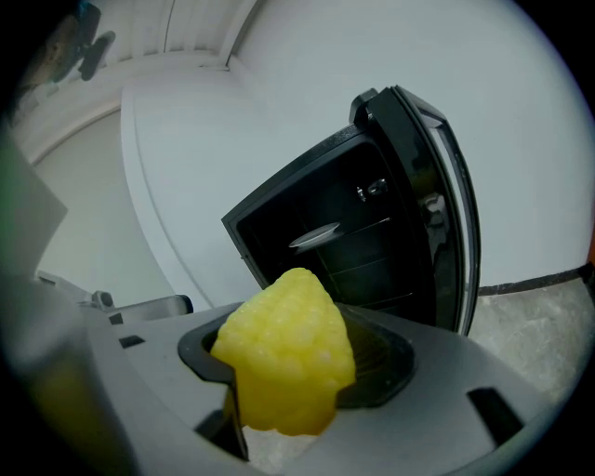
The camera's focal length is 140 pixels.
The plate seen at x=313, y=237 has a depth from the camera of 40 centimetres.
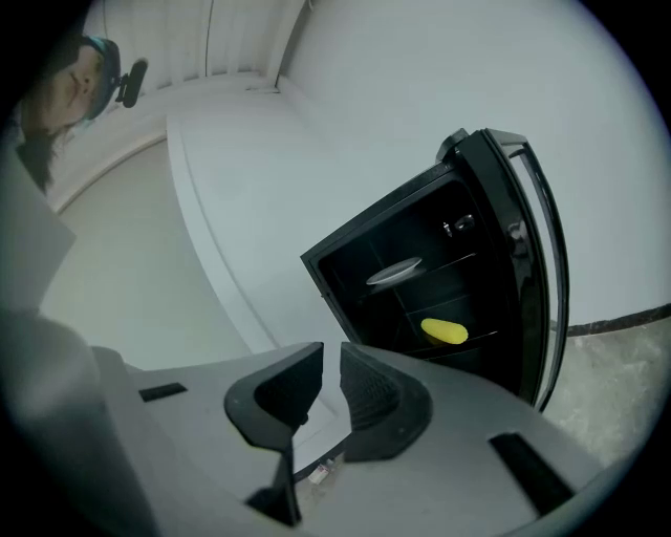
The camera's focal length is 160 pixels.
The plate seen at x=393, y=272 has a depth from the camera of 44 centimetres.
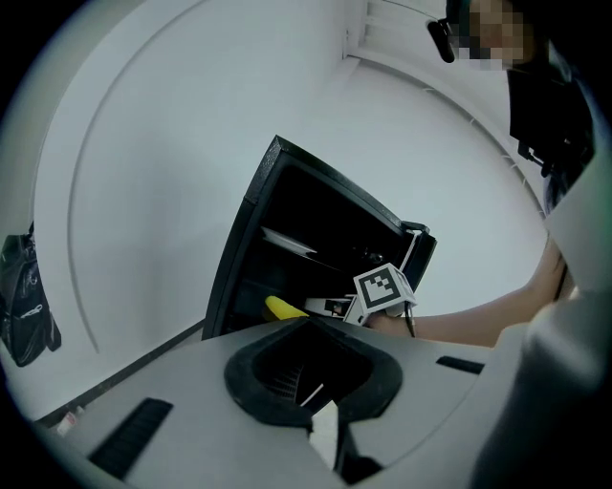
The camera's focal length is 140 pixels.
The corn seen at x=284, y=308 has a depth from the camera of 39 centimetres.
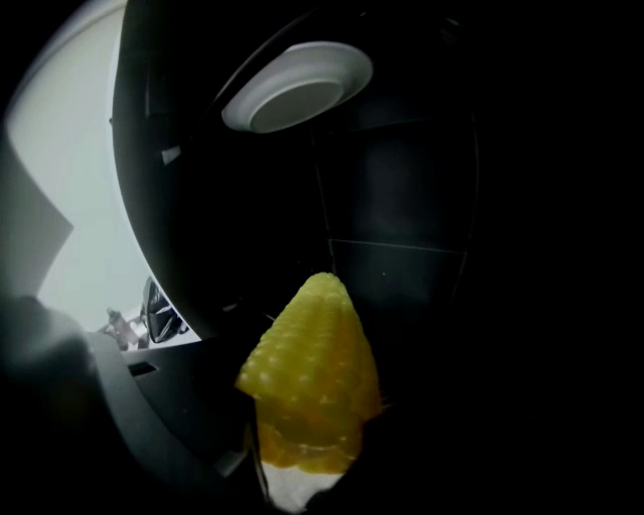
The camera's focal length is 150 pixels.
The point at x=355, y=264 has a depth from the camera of 35 centimetres.
